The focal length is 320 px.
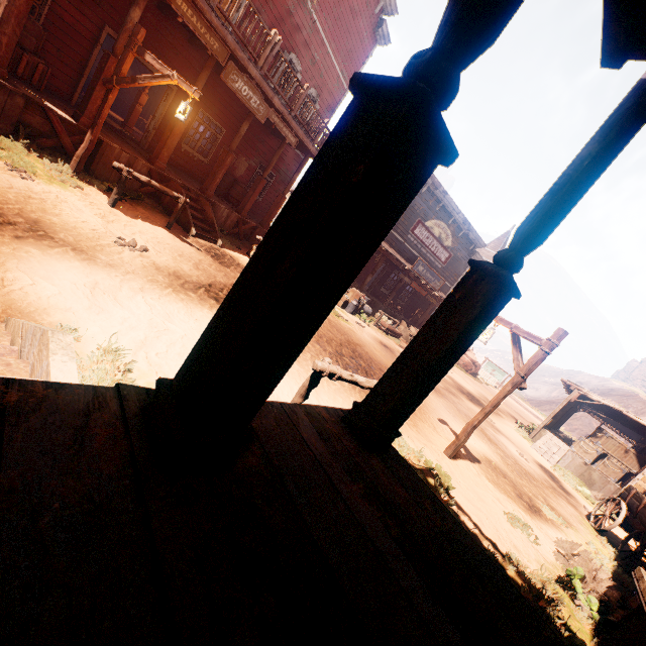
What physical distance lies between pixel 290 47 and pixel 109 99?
31.2 feet

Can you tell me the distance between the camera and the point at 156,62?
6.66 meters

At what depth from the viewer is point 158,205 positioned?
9.83 meters

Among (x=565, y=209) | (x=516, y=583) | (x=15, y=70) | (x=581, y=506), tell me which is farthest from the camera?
(x=581, y=506)

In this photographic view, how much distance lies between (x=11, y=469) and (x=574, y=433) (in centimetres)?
6563

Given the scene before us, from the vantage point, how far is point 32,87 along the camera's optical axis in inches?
299

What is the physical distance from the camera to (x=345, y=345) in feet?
31.8

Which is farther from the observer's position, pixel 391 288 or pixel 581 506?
pixel 391 288

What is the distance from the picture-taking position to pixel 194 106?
11.7 m

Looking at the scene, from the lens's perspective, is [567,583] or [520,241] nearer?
[520,241]

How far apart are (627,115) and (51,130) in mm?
9967

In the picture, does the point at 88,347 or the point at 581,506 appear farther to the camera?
the point at 581,506

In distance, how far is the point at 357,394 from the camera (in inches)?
263

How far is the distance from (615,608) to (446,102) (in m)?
7.29

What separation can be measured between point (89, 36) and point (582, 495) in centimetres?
2258

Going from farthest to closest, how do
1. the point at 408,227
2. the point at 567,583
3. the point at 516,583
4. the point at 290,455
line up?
the point at 408,227 → the point at 567,583 → the point at 516,583 → the point at 290,455

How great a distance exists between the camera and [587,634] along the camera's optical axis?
424cm

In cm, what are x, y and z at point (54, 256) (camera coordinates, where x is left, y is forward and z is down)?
(334, 402, -82)

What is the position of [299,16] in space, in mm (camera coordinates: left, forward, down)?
(920, 12531, -11885)

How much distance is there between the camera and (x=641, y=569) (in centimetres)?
446

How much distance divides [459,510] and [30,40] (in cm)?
1270

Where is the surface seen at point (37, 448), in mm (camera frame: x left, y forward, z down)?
(950, 1076, 419)

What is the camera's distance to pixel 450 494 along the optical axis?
17.5 ft
